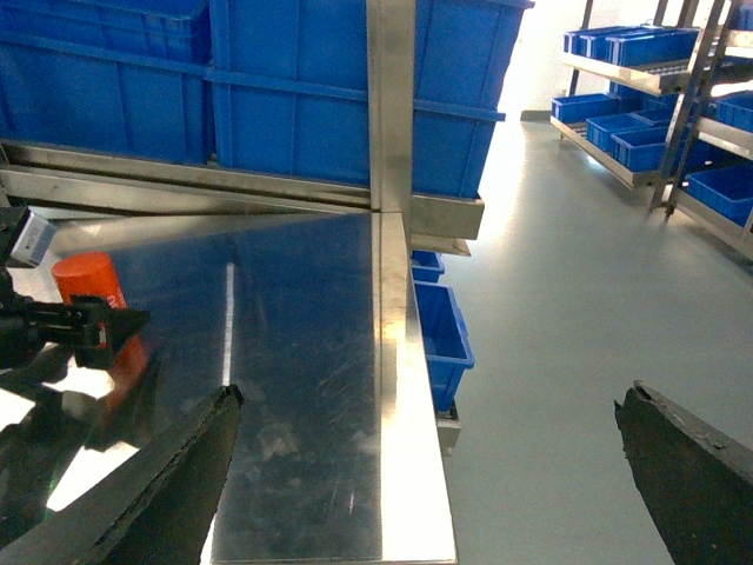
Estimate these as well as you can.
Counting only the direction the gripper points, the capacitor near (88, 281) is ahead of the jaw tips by 282 mm.
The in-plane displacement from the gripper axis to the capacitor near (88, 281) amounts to 275 mm left and 130 mm down.
